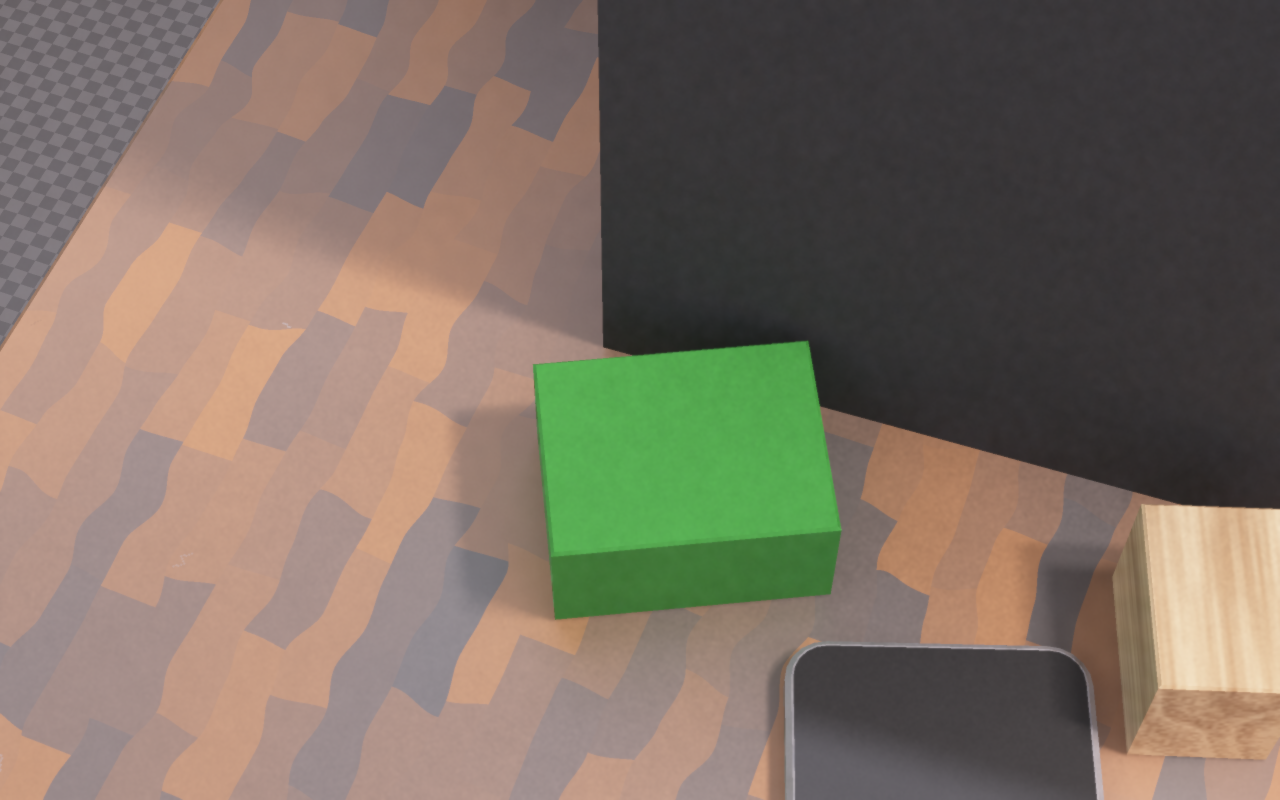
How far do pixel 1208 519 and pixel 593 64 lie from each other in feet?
0.77

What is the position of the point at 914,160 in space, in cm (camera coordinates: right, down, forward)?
(6.2, -5.4, 50.0)

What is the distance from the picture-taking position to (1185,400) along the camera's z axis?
0.54 meters

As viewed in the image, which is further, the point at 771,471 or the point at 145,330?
the point at 145,330

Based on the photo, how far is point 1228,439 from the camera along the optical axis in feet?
1.80

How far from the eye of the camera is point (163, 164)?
638 millimetres

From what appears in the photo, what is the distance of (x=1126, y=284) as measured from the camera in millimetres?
512

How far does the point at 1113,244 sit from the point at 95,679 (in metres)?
0.27

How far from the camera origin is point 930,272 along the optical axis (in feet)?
1.75

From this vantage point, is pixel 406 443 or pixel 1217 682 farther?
pixel 406 443

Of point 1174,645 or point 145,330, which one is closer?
point 1174,645

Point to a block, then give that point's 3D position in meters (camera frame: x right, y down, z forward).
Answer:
(1200, 631), at (0.130, 0.054, 0.517)

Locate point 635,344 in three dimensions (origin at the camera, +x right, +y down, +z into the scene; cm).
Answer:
(-0.1, -1.5, 59.9)

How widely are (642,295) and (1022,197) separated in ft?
0.39

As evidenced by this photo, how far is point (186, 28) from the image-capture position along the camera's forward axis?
1493 mm

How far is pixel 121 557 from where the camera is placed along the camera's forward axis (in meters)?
0.57

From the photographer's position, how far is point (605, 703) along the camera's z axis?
1.802 feet

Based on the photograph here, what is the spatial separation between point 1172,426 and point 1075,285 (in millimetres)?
57
